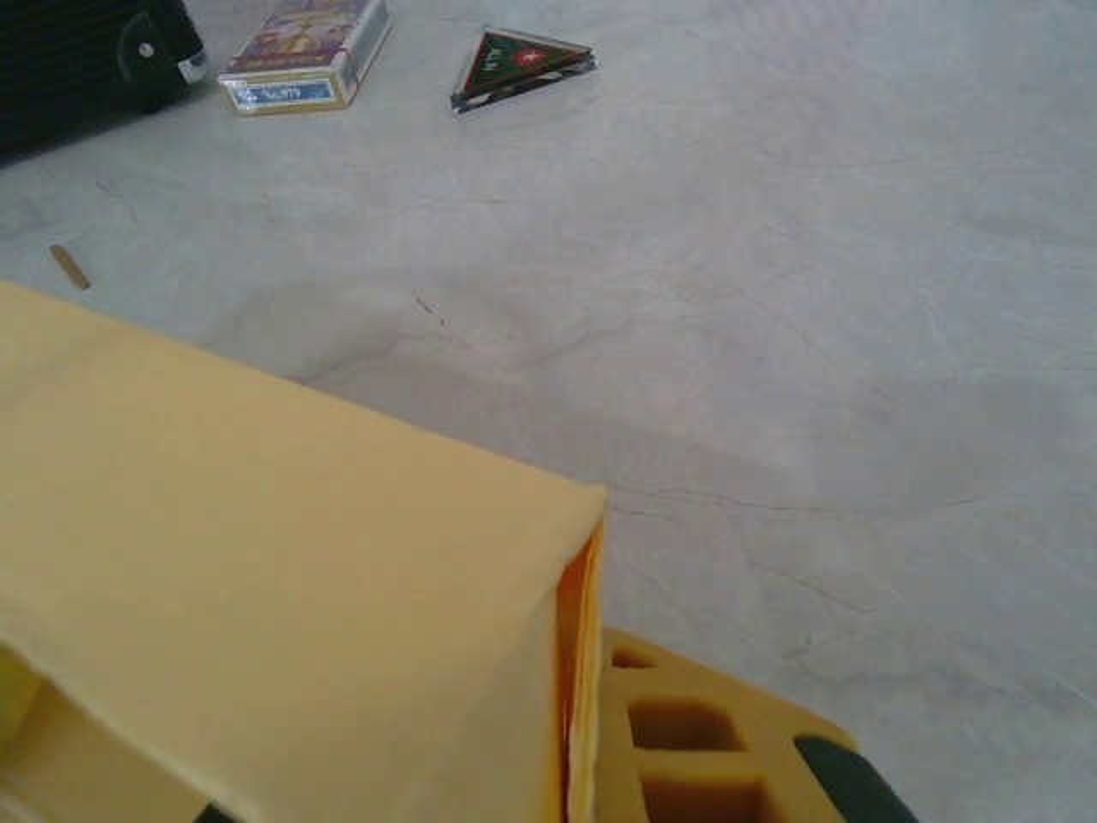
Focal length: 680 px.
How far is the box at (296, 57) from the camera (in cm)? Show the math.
Physical size: about 6.5 cm
Endpoints: (237, 57), (374, 57)
Apparent size = 374 - 237 = 137 px
Distance = focal length * physical size / apparent size = 680 * 6.5 / 137 = 32.3 cm
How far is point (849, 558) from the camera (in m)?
0.156
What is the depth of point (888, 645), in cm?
14.3
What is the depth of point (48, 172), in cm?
31.7
